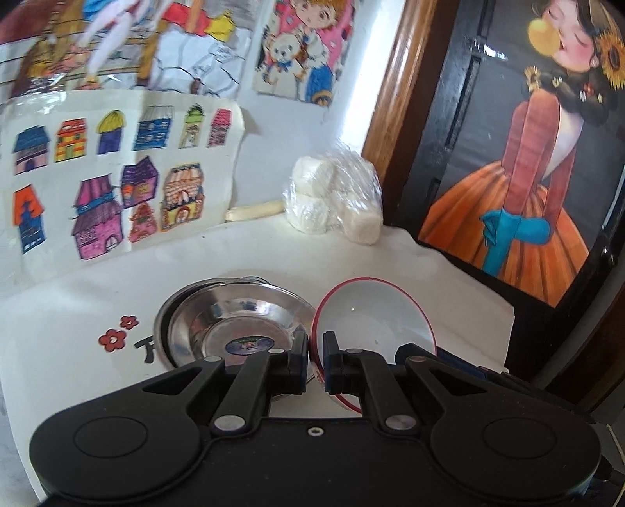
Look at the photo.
How far do you reckon the spot at pixel (292, 236) is from the white bowl at pixel (375, 312)? Tell me briefly. It may not be in the frame, in which case answer "can't see it".
Around 36.0 cm, point to point.
Say the depth of the spot at pixel (300, 33). Tell me briefly.
About 39.8 cm from the camera.
Using depth, how far is the spot at pixel (314, 220) from the spot at pixel (65, 247)? Tell me briefly.
approx 42.0 cm
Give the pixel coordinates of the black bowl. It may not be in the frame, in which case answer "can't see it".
can't see it
